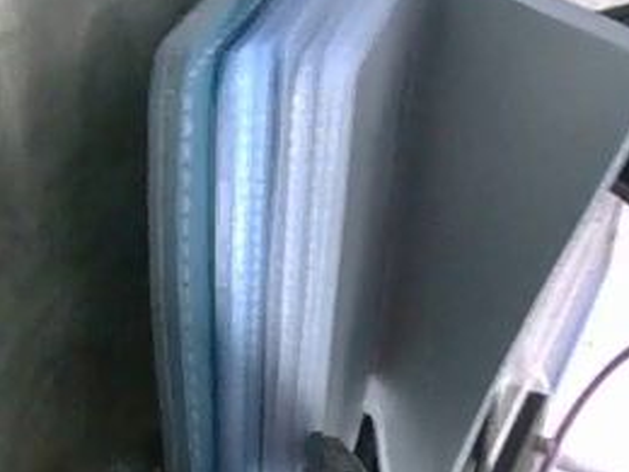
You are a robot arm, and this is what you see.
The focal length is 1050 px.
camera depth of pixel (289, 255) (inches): 4.9
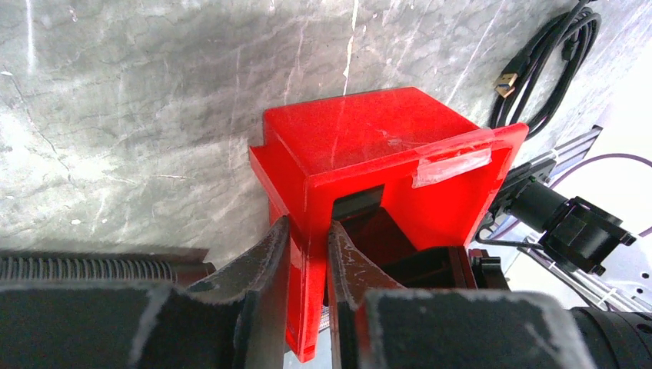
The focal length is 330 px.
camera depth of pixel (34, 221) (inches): 5.5
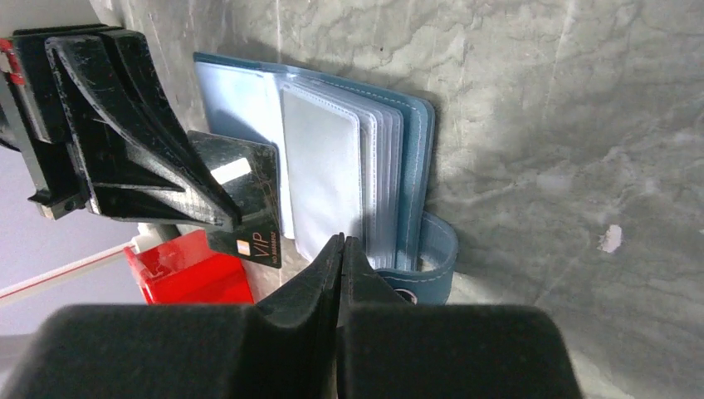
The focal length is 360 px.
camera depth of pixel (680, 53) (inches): 2.7
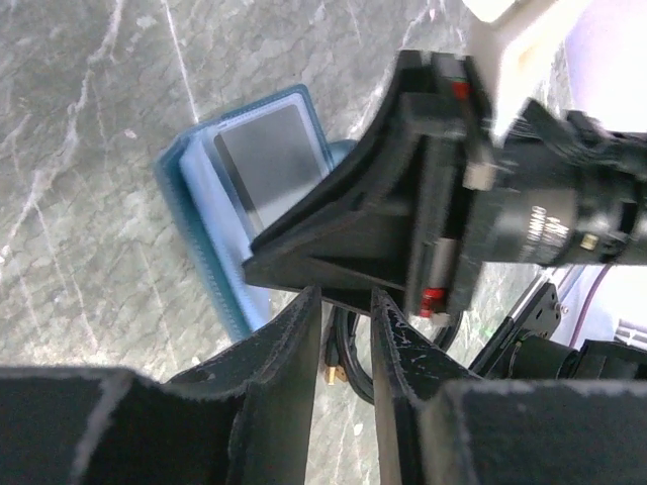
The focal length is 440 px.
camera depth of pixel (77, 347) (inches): 8.9
